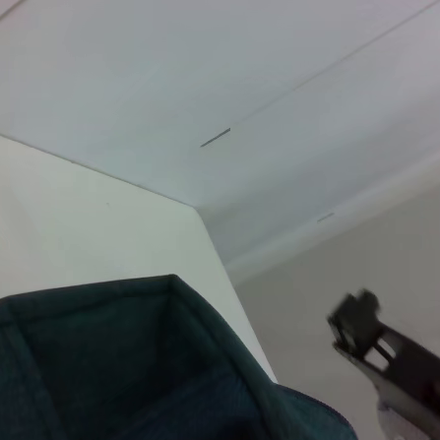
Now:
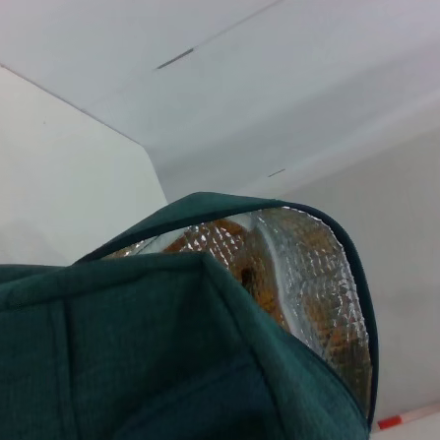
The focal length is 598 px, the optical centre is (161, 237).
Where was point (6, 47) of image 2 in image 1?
[75, 147]
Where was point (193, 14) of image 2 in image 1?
[226, 104]
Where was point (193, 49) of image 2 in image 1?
[230, 128]
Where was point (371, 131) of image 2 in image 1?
[413, 173]
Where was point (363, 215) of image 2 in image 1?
[416, 251]
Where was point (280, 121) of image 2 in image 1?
[319, 174]
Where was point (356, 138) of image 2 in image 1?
[400, 180]
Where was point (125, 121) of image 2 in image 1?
[176, 188]
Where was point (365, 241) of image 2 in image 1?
[420, 277]
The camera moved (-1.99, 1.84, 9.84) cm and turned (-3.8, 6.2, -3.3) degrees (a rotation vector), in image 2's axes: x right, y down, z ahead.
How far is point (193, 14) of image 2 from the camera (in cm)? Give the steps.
In image 1: (226, 104)
Lens distortion: small
With the camera's turn undone = (226, 104) rotated by (3.8, -6.2, 3.3) degrees = (170, 65)
Parallax in y = 65 − 14 = 51 px
Pixels from centre = 65 − 237 = -172 px
Depth = (focal length × move down − pixels from centre × move ahead) / parallax = (598 × 1.84 − (-172) × 9.84) / 51 = (1100.32 − (-1692.48)) / 51 = 2792.8 / 51 = 54.8 cm
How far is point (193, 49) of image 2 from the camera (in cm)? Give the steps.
In image 1: (230, 128)
Lens distortion: small
With the camera's turn undone = (230, 128) rotated by (3.8, -6.2, 3.3) degrees = (173, 90)
Parallax in y = 90 − 49 = 41 px
Pixels from centre = 90 − 237 = -147 px
Depth = (focal length × move down − pixels from centre × move ahead) / parallax = (598 × 1.84 − (-147) × 9.84) / 41 = (1100.32 − (-1446.48)) / 41 = 2546.8 / 41 = 62.1 cm
